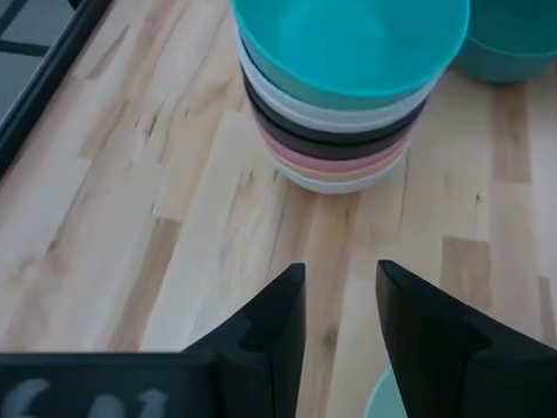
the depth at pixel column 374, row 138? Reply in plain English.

Roughly 280 mm from the viewpoint.

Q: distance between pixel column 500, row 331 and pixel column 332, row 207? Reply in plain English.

About 330 mm apart.

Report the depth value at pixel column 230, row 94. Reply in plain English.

Depth: 472 mm.

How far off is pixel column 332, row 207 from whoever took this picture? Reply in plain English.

That's 390 mm.

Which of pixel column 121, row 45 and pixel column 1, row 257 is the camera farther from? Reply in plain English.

I think pixel column 121, row 45.

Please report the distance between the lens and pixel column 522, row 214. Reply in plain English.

Roughly 364 mm.

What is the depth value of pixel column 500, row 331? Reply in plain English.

Close to 62 mm.

